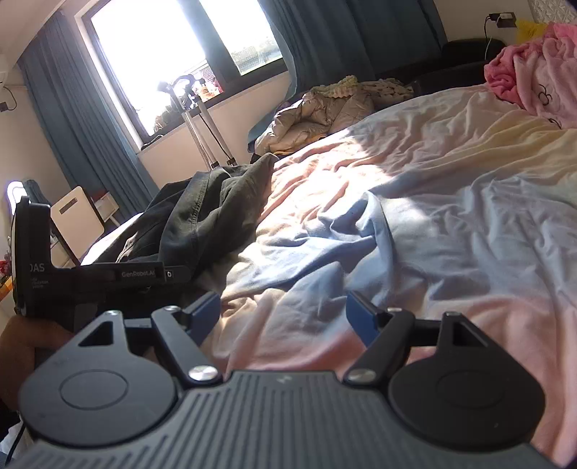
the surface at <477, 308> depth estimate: 0.16 meters
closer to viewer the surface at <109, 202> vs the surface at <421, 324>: The surface at <421, 324>
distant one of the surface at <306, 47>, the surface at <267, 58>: The surface at <267, 58>
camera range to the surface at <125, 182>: 1.72 meters
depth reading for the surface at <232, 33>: 1.46 meters
